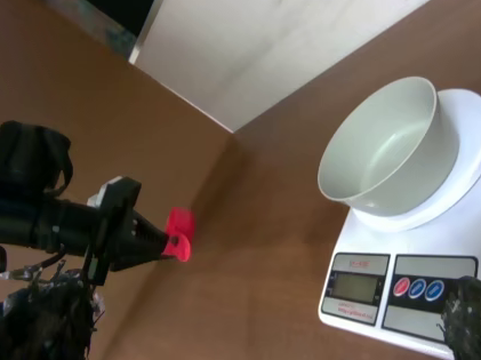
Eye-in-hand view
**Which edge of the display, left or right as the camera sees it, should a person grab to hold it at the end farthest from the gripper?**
Right.

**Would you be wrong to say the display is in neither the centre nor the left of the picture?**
No.

